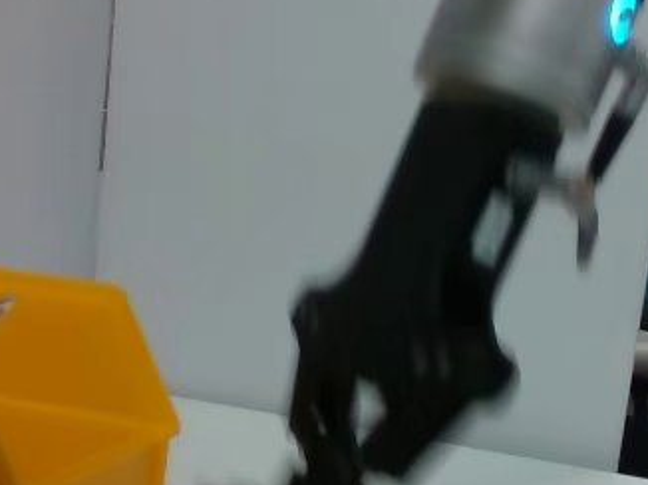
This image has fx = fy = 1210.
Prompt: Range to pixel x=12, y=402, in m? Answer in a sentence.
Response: Seen from the camera, pixel x=12, y=402 lies at a depth of 0.556 m.

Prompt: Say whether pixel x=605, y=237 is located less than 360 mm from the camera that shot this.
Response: no

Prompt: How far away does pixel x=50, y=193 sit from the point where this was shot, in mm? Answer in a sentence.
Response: The camera sees pixel x=50, y=193 at a depth of 842 mm.

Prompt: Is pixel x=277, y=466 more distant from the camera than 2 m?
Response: no

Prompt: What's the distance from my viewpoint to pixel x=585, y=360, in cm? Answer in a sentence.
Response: Relative to the camera, pixel x=585, y=360 sits at a depth of 82.1 cm.

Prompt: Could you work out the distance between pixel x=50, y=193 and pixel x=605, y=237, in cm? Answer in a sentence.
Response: The segment joining pixel x=50, y=193 and pixel x=605, y=237 has a length of 37.9 cm.

